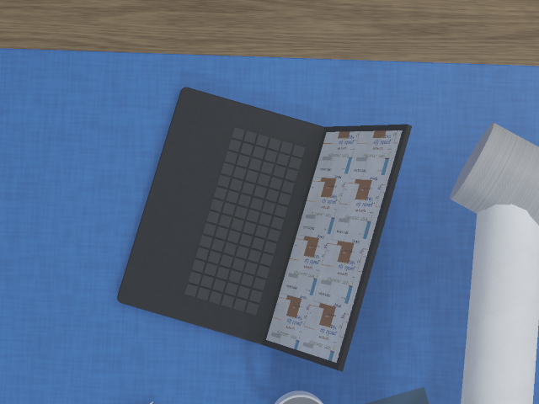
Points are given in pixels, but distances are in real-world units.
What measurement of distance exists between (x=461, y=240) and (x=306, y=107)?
1.015 ft

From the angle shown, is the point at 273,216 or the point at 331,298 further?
the point at 273,216

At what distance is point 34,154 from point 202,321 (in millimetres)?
363

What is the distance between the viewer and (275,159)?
161.1 centimetres

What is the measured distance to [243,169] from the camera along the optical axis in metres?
1.608

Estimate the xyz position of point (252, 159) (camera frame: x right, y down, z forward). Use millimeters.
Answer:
(-26, -64, 1610)

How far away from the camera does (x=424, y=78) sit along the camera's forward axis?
163.8 cm

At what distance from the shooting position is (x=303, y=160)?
1611 millimetres

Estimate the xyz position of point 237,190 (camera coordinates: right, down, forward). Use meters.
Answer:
(-0.048, -0.017, 1.605)

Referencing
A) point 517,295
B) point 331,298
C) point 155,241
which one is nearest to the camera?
point 517,295

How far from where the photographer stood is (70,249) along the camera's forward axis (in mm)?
1607

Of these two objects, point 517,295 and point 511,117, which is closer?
point 517,295

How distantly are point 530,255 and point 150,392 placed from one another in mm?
628

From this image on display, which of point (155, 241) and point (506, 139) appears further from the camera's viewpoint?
point (155, 241)

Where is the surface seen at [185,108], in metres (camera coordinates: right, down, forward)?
(-0.127, -0.141, 1.619)

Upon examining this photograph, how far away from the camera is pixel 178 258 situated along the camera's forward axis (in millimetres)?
1594

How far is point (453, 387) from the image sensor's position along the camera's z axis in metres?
1.587

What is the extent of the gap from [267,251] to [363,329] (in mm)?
186

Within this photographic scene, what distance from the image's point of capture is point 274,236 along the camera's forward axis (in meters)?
1.597

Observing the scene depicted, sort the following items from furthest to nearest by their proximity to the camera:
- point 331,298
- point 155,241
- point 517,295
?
point 155,241 > point 331,298 > point 517,295

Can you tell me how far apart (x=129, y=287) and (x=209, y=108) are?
0.295 metres

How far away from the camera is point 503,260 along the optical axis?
124.7cm

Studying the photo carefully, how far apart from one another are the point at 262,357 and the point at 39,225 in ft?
1.284
